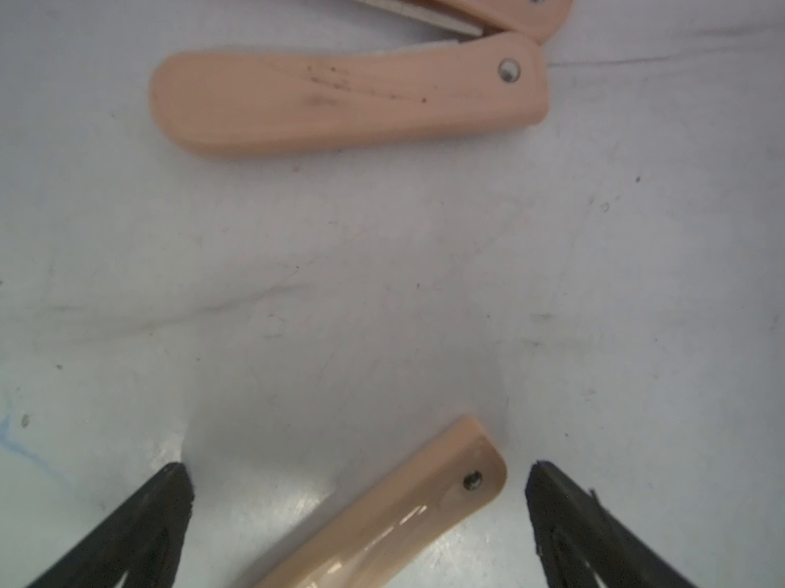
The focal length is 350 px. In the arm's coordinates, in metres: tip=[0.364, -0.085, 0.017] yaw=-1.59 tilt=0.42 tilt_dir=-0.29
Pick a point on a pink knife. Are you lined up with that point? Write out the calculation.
Pink knife: at (400, 516)
Spot straight below the gripper: (348, 470)
Error right in the image ≈ 0.014 m
Error up in the image ≈ -0.012 m
Image right, in the arm's axes = (cos(yaw), sin(yaw)) = (cos(-1.59), sin(-1.59)) = (-0.019, -1.000)
Image up, in the arm's axes = (-sin(yaw), cos(yaw)) = (1.000, -0.019)
Move = error right × image right + error up × image up = 0.014 × (-0.019, -1.000) + (-0.012) × (1.000, -0.019) = (-0.012, -0.014) m
Target = tip + move = (0.364, -0.085) + (-0.012, -0.014) = (0.352, -0.099) m
Distance to move = √((-0.012)² + (-0.014)²) = 0.018 m
Lined up (within 0.02 m)? 0.018 < 0.02, so yes
